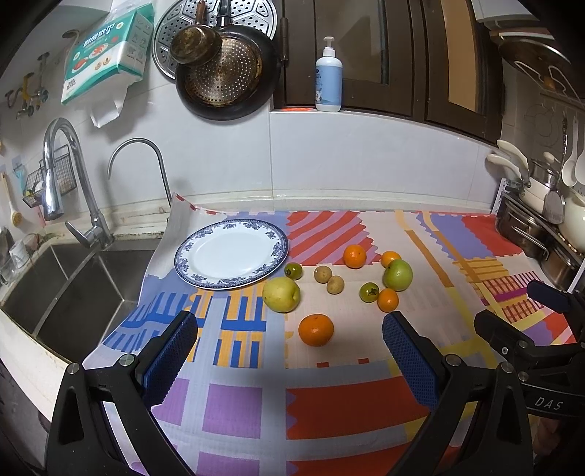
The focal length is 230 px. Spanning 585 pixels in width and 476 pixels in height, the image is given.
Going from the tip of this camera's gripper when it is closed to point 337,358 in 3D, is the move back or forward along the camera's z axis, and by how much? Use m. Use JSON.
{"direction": "forward", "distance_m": 0.115}

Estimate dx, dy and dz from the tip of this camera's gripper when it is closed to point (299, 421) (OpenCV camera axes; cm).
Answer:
(1.0, 14.2, 5.1)

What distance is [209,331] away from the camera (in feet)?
0.911

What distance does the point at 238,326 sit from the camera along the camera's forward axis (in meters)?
0.288

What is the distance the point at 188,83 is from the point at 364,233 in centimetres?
50.0

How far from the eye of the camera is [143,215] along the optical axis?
1.771 feet

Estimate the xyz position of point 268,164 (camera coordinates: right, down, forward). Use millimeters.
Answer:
(-50, -193, 492)

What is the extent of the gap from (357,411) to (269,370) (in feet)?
0.368

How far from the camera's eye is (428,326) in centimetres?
26.9

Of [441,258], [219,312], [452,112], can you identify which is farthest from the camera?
[452,112]

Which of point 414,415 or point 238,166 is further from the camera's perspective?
point 238,166

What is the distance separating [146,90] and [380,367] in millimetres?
702

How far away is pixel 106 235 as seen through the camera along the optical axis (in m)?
0.482

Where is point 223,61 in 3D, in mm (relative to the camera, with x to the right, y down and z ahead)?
(-128, -364, 310)

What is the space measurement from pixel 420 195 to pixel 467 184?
18.5 centimetres

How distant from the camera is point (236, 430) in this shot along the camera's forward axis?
17.1cm

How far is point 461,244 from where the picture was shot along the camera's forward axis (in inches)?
17.24

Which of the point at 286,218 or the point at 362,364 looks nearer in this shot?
the point at 362,364

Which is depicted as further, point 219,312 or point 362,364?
point 219,312

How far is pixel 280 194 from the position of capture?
1.758 ft

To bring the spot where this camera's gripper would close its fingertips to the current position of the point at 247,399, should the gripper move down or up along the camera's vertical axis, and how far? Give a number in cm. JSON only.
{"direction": "down", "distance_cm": 12.9}

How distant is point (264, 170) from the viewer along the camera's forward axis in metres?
0.500

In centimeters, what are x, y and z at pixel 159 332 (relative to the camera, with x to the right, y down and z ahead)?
(-18.5, 11.8, 26.6)

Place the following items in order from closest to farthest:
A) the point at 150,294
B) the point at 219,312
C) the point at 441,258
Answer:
the point at 219,312
the point at 150,294
the point at 441,258

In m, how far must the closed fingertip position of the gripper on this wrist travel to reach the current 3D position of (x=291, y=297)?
0.161

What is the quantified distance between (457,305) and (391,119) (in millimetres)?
416

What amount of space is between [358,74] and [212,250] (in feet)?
1.806
